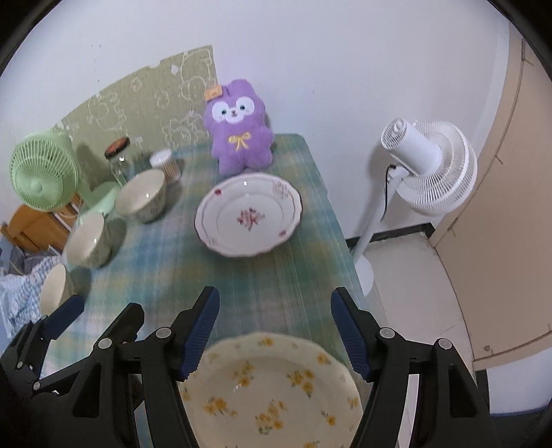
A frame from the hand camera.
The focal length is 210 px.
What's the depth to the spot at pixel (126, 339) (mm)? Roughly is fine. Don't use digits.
Ninety-three millimetres.
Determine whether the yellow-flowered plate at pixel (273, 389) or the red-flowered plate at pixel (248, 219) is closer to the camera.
The yellow-flowered plate.
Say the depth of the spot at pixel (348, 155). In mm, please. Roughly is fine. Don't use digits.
Six hundred twenty-three millimetres.
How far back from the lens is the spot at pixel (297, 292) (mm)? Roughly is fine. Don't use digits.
Two hundred eighty-four millimetres.
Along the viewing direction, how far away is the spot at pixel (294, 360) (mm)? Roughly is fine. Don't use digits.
One hundred ninety-four millimetres.
